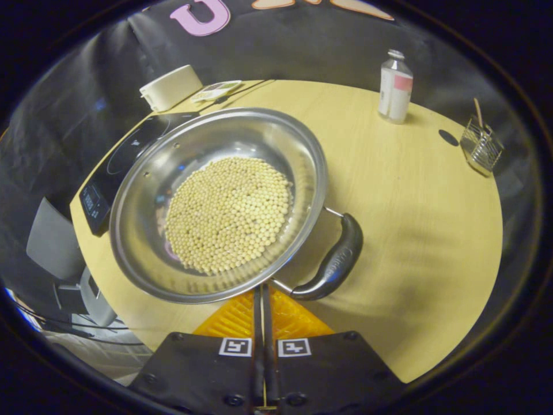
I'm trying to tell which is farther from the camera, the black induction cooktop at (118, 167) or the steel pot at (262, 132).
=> black induction cooktop
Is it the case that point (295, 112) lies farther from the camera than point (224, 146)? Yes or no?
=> Yes.
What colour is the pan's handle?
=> Black
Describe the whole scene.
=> A round light wood table is seen through a wide fisheye lens, with a large metal pan of small pale yellow, bean-like pieces near a black gripper. A black cooktop and a cream container sit on the left, while a clear bottle and a small wire basket stand on the right. Dark material surrounds the table.
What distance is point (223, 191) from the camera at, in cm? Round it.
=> 24
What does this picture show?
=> A gripper with orange fingers is at the edge of a metal pan holding many small, round, pale yellow pieces on a wooden table.
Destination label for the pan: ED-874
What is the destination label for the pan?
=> ED-874
